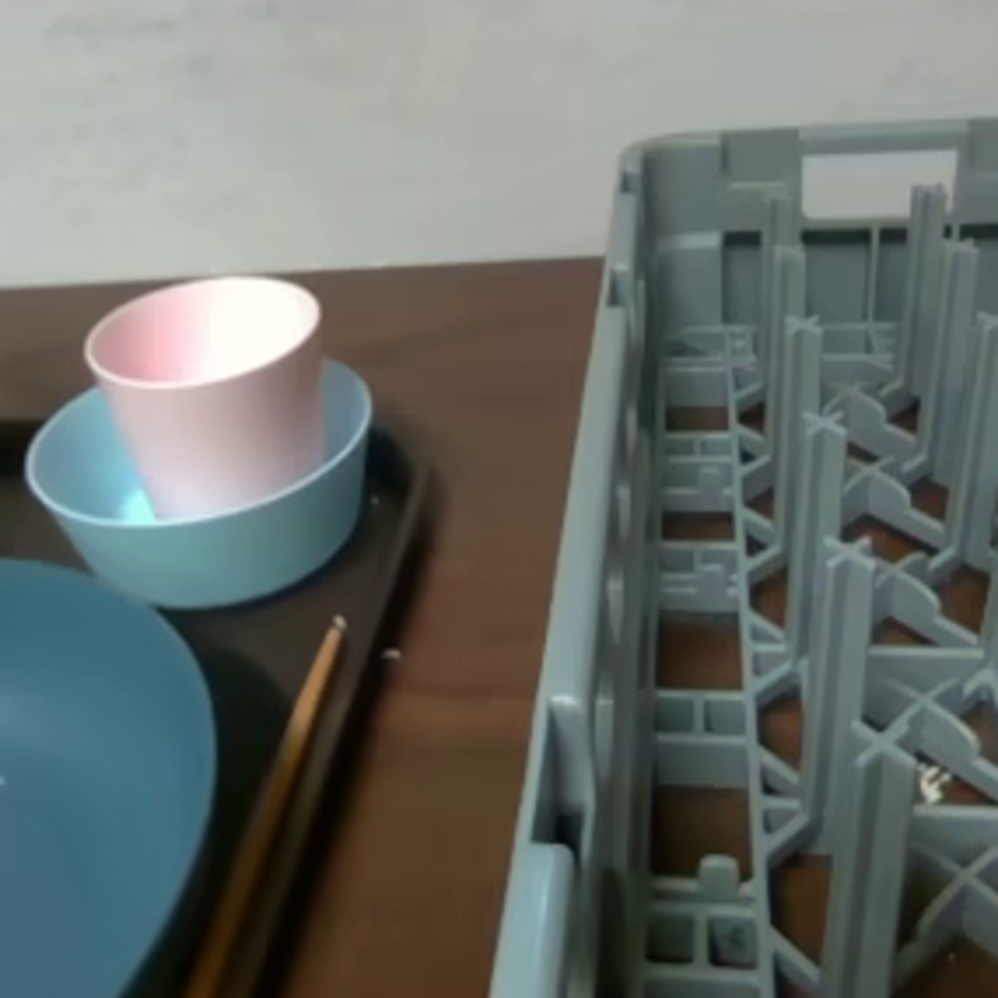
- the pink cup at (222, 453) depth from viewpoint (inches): 13.9
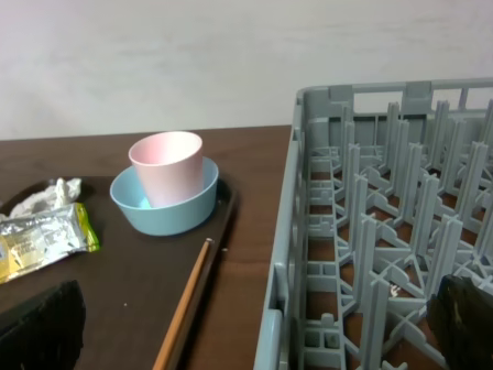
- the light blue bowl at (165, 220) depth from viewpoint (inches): 14.2
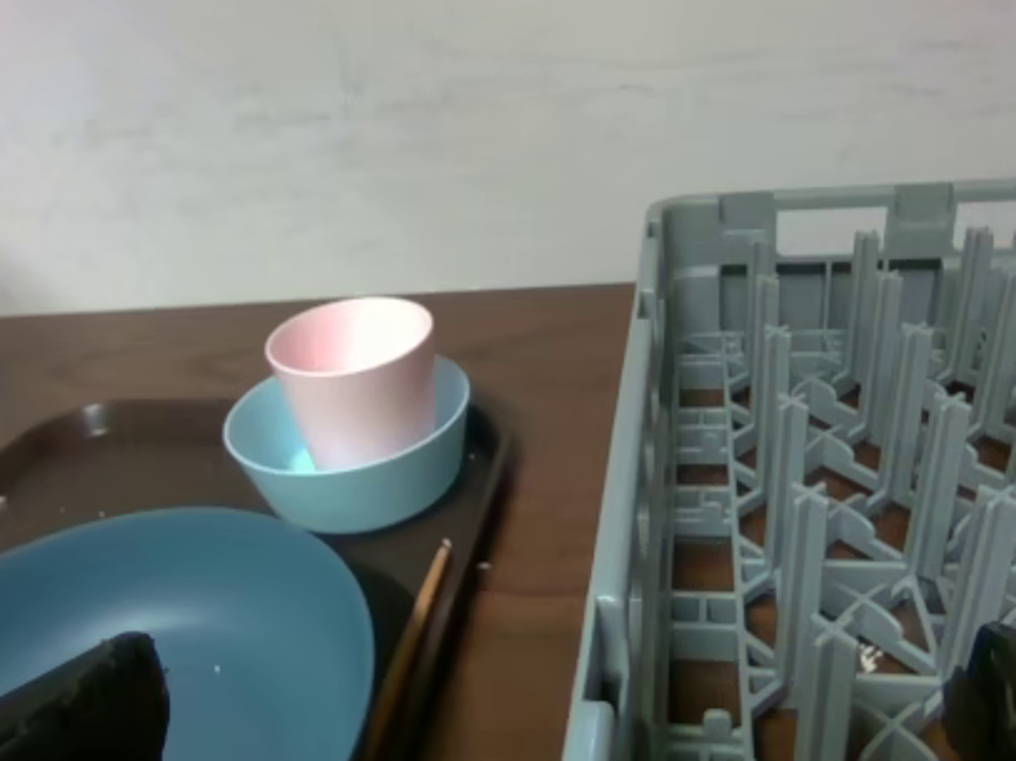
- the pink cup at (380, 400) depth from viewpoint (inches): 13.8
